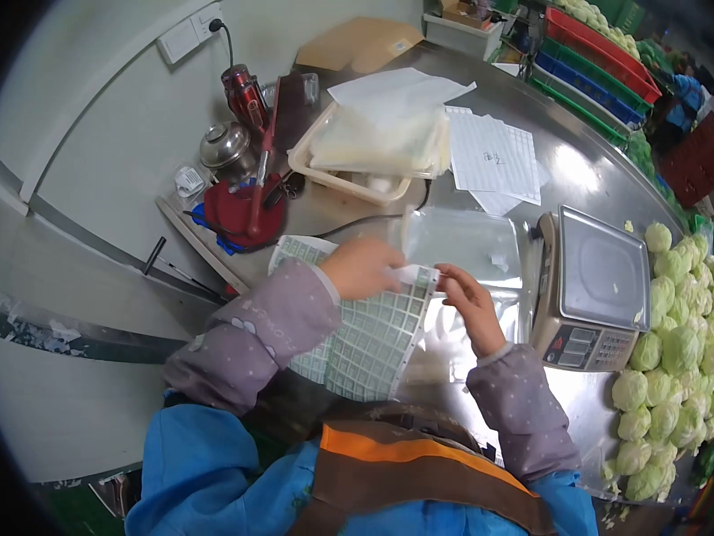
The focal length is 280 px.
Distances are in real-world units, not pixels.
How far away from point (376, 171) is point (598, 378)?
732 mm

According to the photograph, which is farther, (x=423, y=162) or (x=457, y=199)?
(x=457, y=199)

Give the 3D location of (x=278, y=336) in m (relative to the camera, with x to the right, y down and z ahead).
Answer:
(-0.076, 0.064, 0.249)

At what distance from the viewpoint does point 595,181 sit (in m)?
0.599

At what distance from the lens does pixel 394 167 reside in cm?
50.4

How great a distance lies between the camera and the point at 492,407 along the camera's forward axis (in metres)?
0.281

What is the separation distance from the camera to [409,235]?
553 mm

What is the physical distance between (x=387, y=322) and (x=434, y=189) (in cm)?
35.9

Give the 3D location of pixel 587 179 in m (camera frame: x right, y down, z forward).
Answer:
(0.712, -0.278, 0.599)

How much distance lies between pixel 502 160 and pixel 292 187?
0.546 meters

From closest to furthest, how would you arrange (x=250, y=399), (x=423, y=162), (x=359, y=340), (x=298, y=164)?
(x=250, y=399) < (x=359, y=340) < (x=423, y=162) < (x=298, y=164)

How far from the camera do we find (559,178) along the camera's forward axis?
60.4cm

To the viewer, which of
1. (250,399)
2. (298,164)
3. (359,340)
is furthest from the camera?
(298,164)

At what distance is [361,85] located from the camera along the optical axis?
582mm

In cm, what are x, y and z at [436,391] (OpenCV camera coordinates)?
(14.7, 23.7, 47.0)

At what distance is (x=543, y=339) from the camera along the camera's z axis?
432 millimetres

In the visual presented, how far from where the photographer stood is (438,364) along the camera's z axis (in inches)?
18.95

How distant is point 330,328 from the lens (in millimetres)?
271

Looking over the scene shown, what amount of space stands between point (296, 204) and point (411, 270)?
0.389m

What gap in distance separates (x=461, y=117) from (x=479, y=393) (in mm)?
731

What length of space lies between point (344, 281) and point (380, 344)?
0.143 metres

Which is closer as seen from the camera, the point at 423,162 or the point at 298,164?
the point at 423,162
